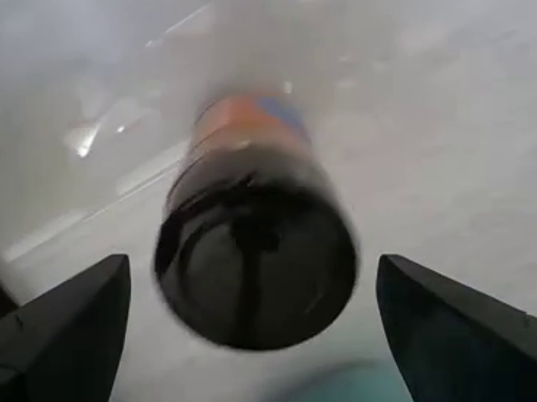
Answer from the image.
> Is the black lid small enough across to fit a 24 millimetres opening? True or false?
false
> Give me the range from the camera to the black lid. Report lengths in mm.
approximately 100 millimetres
